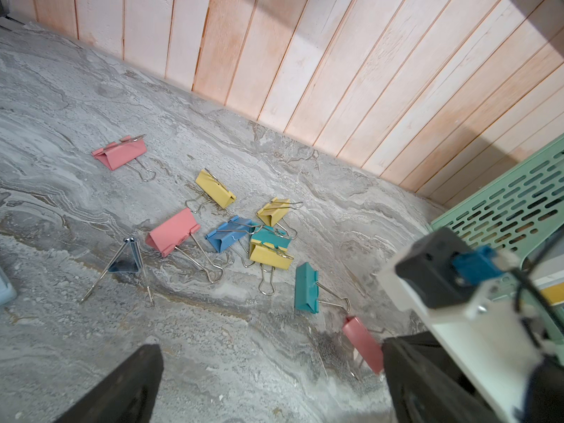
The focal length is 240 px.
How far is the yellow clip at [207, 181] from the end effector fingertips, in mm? Around 238 mm
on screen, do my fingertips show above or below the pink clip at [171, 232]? Below
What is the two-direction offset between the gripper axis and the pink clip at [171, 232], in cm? Left: 10.1 cm; down: 3.2 cm
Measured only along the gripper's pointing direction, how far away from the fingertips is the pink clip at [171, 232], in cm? Around 14.2 cm
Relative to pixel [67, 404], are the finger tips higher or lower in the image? Higher
